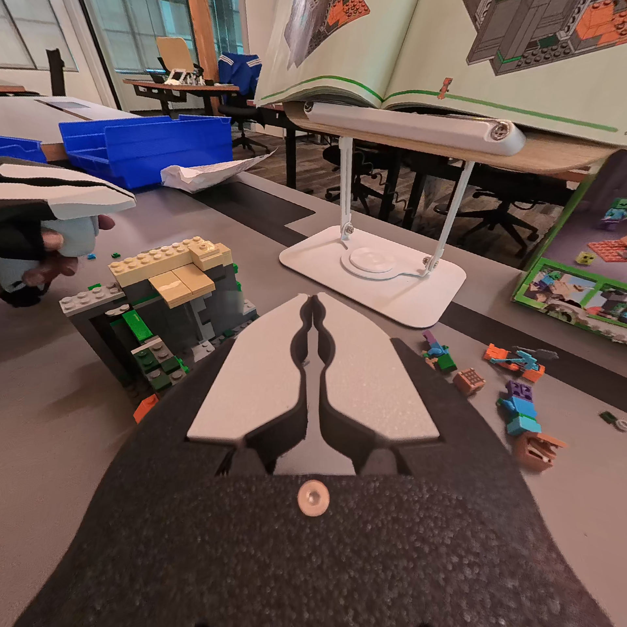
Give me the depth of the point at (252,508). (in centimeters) 4.8 centimeters
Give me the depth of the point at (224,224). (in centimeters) 45.1 centimeters
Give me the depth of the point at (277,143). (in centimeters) 463.8 centimeters
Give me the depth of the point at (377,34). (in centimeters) 22.4 centimeters
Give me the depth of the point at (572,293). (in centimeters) 28.1 centimeters
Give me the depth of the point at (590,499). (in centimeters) 16.9 centimeters
